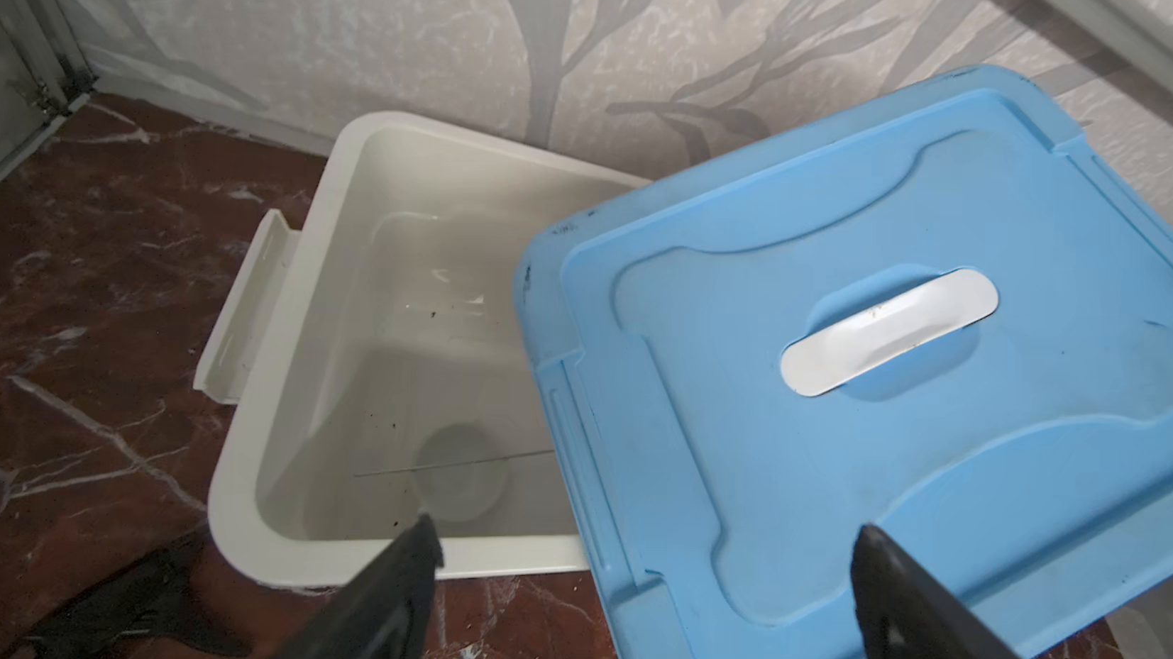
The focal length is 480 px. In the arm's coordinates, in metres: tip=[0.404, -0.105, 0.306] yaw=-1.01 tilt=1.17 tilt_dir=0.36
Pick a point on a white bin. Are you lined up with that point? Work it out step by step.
White bin: pixel (347, 140)
Spot straight below the gripper: (442, 647)
Offset right in the picture ≈ -0.122 m
Offset up in the picture ≈ 0.211 m
Picture right, in the arm's axes = (cos(yaw), sin(yaw)) = (cos(-1.01), sin(-1.01)) = (0.532, -0.847)
Picture up, in the arm's axes = (-sin(yaw), cos(yaw)) = (0.847, 0.532)
Move = offset right × picture right + offset up × picture up = -0.122 × (0.532, -0.847) + 0.211 × (0.847, 0.532) = (0.114, 0.216) m
Target = tip + move = (0.404, -0.105) + (0.114, 0.216) = (0.518, 0.111) m
Distance to move = √(0.114² + 0.216²) = 0.244 m
Lined up (within 0.02 m)? 0.244 ≥ 0.02, so no
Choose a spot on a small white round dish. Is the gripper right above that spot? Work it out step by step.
Small white round dish: pixel (464, 482)
Spot straight below the gripper: (442, 647)
Offset right in the picture ≈ -0.007 m, after correcting for the viewing angle (in raw pixels, the point is right of the landing spot)
Offset up in the picture ≈ 0.092 m
Picture right, in the arm's axes = (cos(yaw), sin(yaw)) = (cos(-1.01), sin(-1.01)) = (0.532, -0.847)
Picture up, in the arm's axes = (-sin(yaw), cos(yaw)) = (0.847, 0.532)
Move = offset right × picture right + offset up × picture up = -0.007 × (0.532, -0.847) + 0.092 × (0.847, 0.532) = (0.074, 0.055) m
Target = tip + move = (0.404, -0.105) + (0.074, 0.055) = (0.478, -0.050) m
Distance to move = √(0.074² + 0.055²) = 0.092 m
Lined up (within 0.02 m)? 0.092 ≥ 0.02, so no
